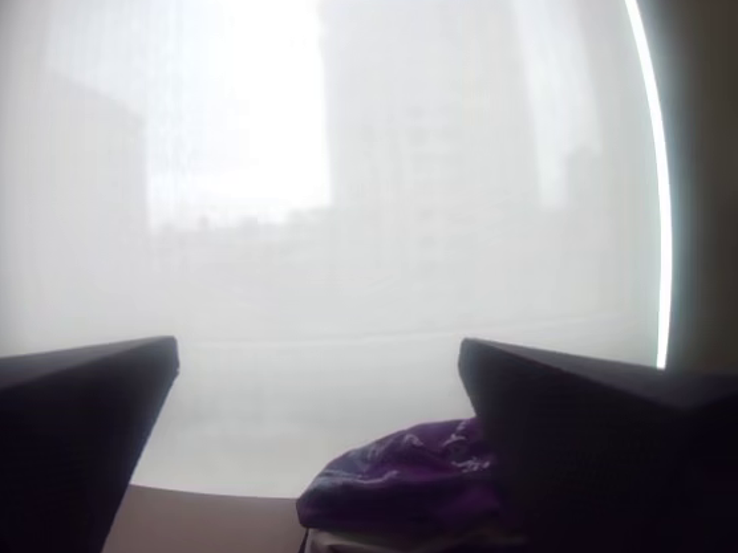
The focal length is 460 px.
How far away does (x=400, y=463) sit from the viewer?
1.473 ft

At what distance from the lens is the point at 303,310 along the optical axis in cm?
70.3

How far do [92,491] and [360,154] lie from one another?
0.655 meters

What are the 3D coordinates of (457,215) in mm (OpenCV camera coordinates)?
(137, -92, 692)

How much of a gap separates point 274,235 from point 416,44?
0.380m

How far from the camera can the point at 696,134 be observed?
67.4cm

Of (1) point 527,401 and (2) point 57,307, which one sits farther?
(2) point 57,307

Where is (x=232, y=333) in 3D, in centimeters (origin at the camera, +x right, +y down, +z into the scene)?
(-21.5, 9.4, 70.4)

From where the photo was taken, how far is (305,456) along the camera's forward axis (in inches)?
28.63

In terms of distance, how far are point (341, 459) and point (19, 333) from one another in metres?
0.682

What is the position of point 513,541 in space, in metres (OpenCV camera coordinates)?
(0.143, 0.256, 0.370)

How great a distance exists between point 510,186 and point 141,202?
598 millimetres

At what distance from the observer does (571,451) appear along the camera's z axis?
0.067m

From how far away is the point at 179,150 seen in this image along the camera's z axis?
2.191 ft

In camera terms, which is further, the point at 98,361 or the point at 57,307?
the point at 57,307

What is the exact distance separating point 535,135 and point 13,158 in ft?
3.124

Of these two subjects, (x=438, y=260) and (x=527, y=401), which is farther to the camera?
(x=438, y=260)

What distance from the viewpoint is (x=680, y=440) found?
0.045 m

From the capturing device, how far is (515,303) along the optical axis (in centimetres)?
71.0

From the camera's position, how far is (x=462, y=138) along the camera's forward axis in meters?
0.677

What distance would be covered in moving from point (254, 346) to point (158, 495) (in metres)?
0.291
